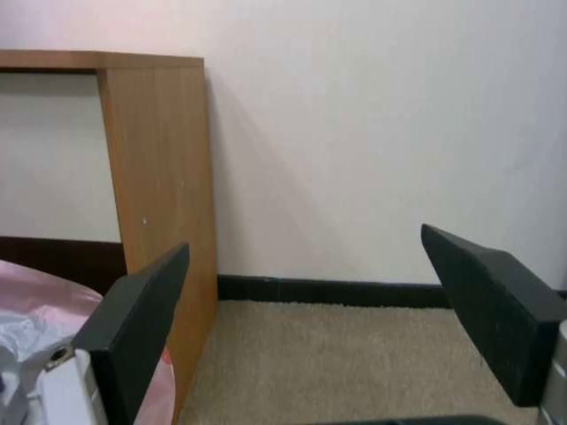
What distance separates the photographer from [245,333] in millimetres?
687

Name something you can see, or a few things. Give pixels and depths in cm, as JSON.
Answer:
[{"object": "black skirting board", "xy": [331, 290], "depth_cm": 74.8}]

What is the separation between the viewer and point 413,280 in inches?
28.64

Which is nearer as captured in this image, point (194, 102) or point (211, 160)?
point (194, 102)

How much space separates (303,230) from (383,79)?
30.6cm

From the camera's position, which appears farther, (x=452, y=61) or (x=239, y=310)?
(x=239, y=310)

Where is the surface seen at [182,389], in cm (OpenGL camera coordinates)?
(-19.0, -24.6, -53.3)

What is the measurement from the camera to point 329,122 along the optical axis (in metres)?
0.623

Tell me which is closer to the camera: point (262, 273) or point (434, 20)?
point (434, 20)

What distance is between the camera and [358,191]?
665 millimetres

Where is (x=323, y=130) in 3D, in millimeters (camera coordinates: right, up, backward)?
(86, 137, -629)

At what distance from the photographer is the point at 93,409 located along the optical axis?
67mm

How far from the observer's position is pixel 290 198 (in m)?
0.678

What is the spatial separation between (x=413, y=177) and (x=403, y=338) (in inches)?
11.31

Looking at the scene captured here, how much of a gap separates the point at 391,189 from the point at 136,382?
649 mm

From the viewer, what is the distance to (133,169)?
349 mm

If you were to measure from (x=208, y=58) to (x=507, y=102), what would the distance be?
0.624 metres

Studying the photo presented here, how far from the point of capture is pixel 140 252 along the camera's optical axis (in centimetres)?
37.1
